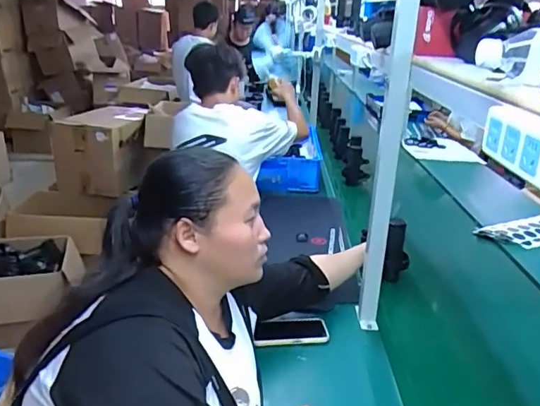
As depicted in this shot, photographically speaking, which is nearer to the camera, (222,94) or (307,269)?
(307,269)

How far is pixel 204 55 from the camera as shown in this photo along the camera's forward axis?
6.308 feet

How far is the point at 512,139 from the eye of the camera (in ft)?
1.628

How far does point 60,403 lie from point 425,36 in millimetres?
897

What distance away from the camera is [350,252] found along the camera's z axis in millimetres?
1332

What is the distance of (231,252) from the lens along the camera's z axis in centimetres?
80.2

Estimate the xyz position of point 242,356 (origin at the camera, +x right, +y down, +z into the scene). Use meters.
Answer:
(-0.048, 0.262, 0.866)

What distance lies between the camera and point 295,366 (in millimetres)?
1076

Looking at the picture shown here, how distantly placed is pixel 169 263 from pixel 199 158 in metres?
0.172

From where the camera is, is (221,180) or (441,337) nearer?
(221,180)

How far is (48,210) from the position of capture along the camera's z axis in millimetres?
2709

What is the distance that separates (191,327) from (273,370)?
385 mm

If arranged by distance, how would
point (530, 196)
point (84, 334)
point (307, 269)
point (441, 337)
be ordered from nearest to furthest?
1. point (84, 334)
2. point (307, 269)
3. point (441, 337)
4. point (530, 196)

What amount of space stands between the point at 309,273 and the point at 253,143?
0.861m

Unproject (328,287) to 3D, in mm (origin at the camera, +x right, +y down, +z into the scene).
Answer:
(140, 201, 1200)

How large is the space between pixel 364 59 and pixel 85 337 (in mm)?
1104

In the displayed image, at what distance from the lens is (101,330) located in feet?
2.289

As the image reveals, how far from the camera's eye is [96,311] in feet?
2.397

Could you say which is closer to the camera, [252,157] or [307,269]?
[307,269]

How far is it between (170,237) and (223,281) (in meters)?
0.119

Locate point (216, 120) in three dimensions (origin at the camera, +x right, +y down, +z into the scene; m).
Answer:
(-0.192, -0.297, 1.859)

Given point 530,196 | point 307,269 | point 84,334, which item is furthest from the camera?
point 530,196

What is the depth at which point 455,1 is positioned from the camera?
100.4 centimetres
